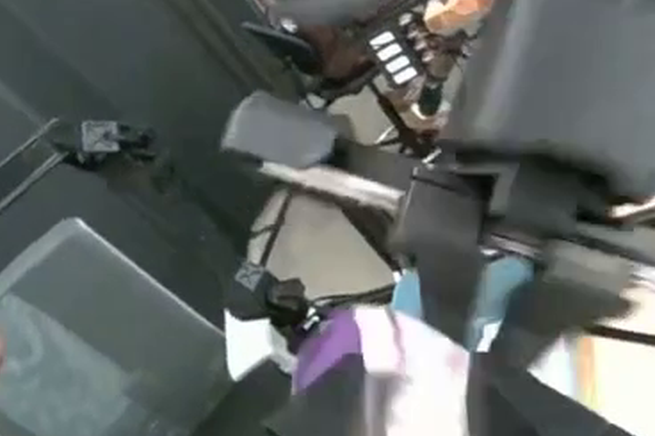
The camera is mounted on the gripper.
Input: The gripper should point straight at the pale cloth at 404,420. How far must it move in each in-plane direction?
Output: Left 0.5 cm / down 1.1 cm
